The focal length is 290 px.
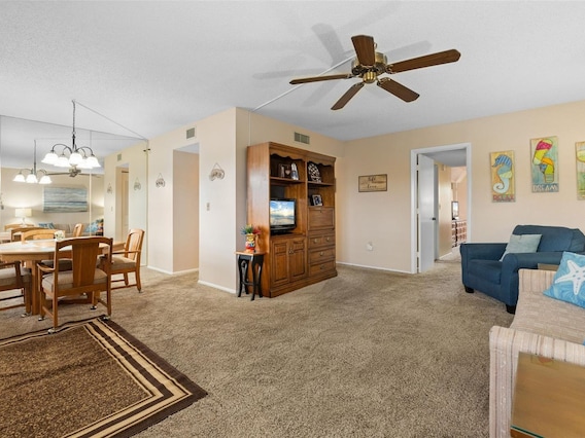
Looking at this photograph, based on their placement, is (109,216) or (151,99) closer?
(151,99)

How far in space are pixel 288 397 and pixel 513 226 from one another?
14.3 ft

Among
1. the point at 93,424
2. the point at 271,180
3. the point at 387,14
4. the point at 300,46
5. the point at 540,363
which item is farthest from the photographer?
the point at 271,180

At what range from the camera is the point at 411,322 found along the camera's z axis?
298 cm

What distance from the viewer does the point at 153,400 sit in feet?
5.88

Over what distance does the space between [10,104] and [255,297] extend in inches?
163

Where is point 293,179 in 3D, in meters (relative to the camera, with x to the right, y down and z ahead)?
(0.01, -0.60, 4.41)

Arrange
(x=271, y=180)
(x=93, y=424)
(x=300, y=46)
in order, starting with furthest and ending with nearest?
(x=271, y=180)
(x=300, y=46)
(x=93, y=424)

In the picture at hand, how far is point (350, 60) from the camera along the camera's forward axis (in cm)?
282

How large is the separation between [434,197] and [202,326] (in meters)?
5.93

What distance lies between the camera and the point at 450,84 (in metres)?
3.40

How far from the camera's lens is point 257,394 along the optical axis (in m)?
1.84

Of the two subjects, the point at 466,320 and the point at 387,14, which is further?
the point at 466,320

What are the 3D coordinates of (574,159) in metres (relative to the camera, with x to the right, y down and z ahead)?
(3.84, -0.81, 3.91)

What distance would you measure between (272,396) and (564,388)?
4.74 feet

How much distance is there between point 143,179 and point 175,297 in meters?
3.10

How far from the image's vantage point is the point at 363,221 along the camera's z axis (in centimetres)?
599

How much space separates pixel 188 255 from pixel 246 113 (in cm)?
290

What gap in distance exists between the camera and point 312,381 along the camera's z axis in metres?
1.96

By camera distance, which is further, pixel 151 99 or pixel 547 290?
pixel 151 99

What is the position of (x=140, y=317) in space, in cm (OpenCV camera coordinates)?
(-166, 108, 319)

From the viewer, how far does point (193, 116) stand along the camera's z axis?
453cm

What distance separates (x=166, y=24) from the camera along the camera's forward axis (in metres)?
2.29
